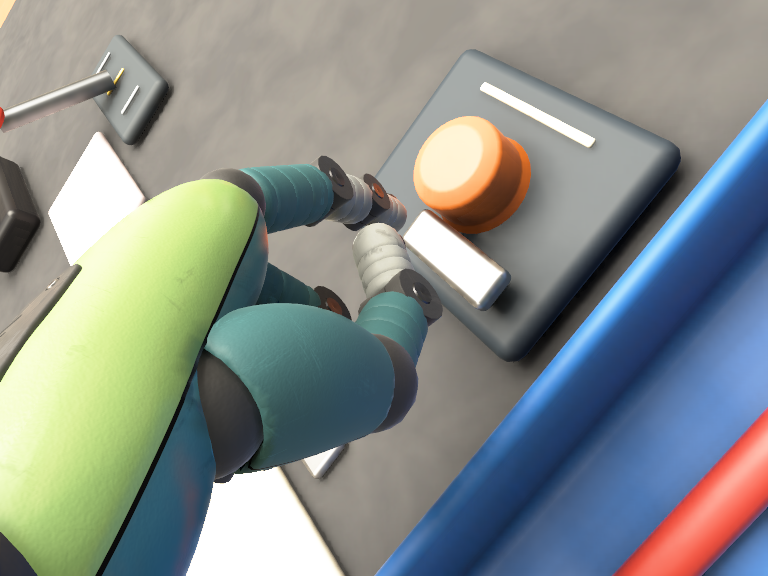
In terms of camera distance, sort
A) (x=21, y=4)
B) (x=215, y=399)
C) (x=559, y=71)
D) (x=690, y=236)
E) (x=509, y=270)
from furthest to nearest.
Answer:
(x=21, y=4) → (x=559, y=71) → (x=509, y=270) → (x=690, y=236) → (x=215, y=399)

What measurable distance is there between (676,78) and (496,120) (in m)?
0.070

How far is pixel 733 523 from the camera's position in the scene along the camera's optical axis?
0.165m

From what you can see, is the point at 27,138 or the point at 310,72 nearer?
the point at 310,72

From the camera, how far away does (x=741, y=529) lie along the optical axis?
0.548ft

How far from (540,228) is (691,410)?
8.3cm

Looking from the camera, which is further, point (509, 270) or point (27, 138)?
point (27, 138)

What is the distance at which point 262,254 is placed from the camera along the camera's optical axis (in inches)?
4.90

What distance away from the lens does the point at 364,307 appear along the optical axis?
0.526 ft

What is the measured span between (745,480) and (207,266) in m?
0.151

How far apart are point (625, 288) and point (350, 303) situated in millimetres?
161

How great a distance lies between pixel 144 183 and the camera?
468 mm

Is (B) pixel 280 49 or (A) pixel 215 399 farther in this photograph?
(B) pixel 280 49

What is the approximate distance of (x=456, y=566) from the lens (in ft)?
0.677

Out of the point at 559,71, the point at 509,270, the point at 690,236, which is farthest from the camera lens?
the point at 559,71

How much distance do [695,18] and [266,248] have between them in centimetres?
20.5

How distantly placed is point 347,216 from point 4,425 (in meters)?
0.128

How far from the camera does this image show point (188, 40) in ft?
1.605

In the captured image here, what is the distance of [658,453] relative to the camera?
0.193m

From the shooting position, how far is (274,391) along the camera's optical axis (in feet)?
0.323

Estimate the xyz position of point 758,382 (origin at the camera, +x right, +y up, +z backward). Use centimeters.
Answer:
(11.2, -2.8, -18.2)

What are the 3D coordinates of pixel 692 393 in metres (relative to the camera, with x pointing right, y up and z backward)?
(0.097, -0.033, -0.192)

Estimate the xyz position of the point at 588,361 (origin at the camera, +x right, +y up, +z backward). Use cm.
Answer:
(5.7, -2.0, -17.1)
